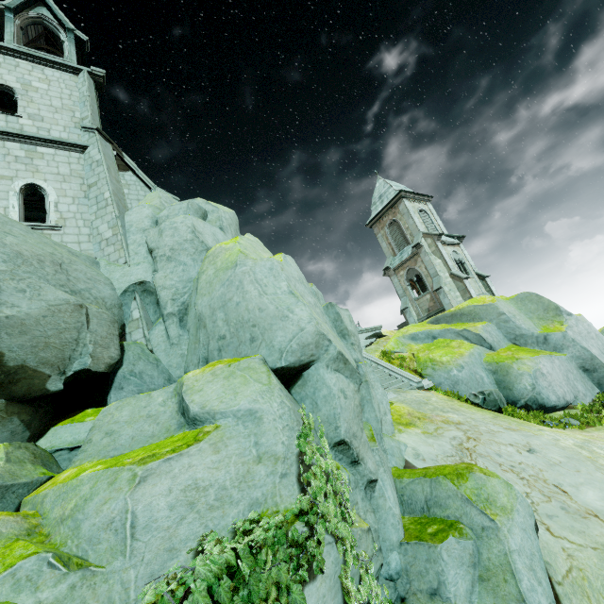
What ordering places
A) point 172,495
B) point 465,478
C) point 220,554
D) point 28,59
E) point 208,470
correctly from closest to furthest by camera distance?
point 220,554, point 172,495, point 208,470, point 465,478, point 28,59

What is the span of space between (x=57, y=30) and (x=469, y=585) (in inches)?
1076

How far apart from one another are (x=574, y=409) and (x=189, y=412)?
1883 cm

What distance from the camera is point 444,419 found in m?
10.5

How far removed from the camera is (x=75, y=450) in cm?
622

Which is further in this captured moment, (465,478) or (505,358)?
(505,358)

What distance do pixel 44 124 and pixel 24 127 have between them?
79cm

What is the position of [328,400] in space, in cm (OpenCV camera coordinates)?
(56, 204, 625)

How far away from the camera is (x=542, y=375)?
1519cm

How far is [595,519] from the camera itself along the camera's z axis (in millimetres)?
6469

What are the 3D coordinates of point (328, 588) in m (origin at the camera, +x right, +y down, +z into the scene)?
(0.32, 3.40, 3.58)

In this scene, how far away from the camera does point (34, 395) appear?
19.9ft

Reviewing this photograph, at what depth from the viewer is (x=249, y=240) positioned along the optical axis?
9.14 m

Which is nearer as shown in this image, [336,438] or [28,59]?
[336,438]

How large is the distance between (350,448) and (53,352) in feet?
21.1

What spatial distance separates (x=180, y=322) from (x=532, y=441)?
38.0 ft

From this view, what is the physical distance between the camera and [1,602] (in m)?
2.65

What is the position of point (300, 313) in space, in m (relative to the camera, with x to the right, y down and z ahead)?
(-0.03, 0.26, 6.55)

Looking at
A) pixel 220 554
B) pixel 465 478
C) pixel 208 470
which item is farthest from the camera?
pixel 465 478

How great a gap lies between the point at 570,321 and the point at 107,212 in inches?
961

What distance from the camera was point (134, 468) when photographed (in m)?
3.81

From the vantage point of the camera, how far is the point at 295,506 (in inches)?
159

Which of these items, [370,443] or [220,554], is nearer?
[220,554]
